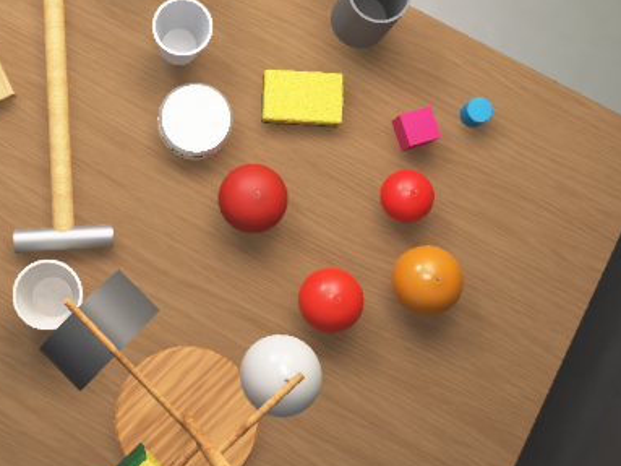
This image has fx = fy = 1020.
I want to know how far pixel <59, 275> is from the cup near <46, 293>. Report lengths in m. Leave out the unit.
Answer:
0.029
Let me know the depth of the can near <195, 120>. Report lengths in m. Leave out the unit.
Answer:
1.145
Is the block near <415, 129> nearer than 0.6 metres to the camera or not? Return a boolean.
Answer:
false
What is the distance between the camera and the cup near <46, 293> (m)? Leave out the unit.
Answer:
1.127
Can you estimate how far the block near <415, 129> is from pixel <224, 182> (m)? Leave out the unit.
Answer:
0.229
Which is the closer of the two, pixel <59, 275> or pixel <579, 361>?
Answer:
pixel <59, 275>
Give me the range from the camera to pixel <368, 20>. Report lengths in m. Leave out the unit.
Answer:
1.123
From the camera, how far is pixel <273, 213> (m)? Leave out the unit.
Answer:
1.122
